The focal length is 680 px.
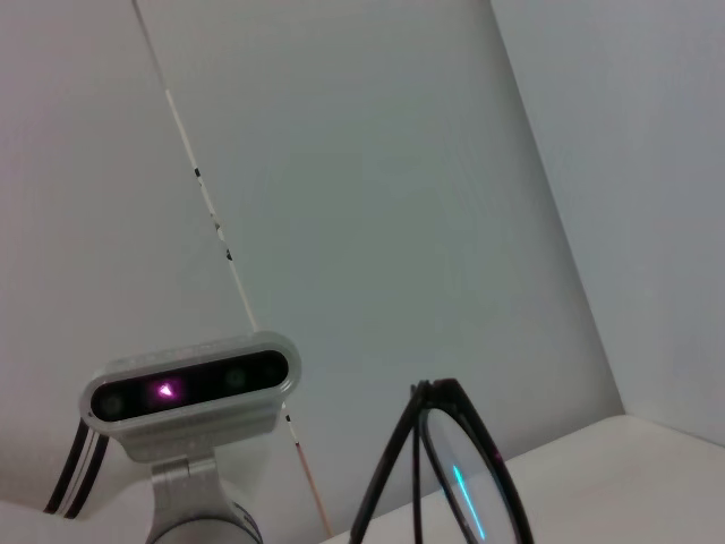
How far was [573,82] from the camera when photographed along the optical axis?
698mm

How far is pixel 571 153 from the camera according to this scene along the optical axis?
2.451ft

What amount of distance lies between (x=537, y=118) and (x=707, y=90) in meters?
0.25

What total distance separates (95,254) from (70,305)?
0.06 metres

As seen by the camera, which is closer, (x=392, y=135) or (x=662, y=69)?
(x=662, y=69)

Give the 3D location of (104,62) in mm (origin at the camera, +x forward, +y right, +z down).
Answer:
(664, -255, -202)

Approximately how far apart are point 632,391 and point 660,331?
12.4 centimetres

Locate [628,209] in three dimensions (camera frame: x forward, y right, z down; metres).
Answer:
(0.695, 0.259, -0.065)

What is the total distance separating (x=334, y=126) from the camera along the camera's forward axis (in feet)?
2.40

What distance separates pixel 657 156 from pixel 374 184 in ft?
0.93

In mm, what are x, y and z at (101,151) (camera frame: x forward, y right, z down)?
(671, -261, -119)

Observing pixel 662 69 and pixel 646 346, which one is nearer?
pixel 662 69

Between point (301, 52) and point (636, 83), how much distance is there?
0.33 meters

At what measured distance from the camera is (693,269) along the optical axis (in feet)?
2.09

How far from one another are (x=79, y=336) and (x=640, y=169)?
57.0 centimetres

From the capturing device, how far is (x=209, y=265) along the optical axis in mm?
712

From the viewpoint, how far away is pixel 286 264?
28.88 inches

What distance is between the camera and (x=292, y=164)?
2.369ft

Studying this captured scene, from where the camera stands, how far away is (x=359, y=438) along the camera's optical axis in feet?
2.55

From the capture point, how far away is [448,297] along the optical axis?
0.79 m
